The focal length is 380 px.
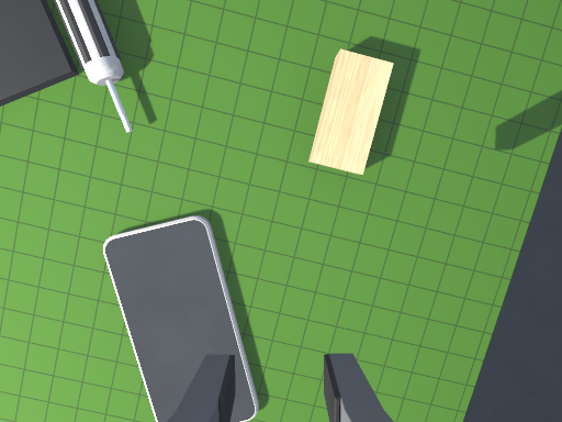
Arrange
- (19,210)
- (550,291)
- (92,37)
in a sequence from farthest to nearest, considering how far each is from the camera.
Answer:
(550,291) > (19,210) > (92,37)

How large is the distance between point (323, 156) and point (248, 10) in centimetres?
9.9

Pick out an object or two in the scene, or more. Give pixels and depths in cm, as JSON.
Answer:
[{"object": "phone", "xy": [177, 310], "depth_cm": 23.9}, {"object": "screwdriver", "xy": [93, 46], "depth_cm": 20.7}, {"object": "block", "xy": [350, 111], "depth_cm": 21.5}]

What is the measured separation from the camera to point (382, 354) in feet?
0.834

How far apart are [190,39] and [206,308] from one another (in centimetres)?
16.6

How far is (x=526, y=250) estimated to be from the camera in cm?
92.0

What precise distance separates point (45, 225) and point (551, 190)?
1039 millimetres

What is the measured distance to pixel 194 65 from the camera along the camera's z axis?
228 mm

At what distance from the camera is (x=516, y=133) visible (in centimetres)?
23.7

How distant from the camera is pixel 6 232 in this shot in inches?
9.43

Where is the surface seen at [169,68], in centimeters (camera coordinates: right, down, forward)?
(-6.8, -8.6, 22.8)

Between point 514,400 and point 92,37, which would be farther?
point 514,400

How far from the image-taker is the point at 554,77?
233mm

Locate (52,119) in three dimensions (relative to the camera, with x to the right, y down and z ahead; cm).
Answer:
(-14.0, -5.6, 23.1)

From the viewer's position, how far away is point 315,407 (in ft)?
0.847

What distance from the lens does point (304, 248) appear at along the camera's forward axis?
0.244 meters

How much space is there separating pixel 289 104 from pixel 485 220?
146 millimetres

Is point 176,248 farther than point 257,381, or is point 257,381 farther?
point 257,381
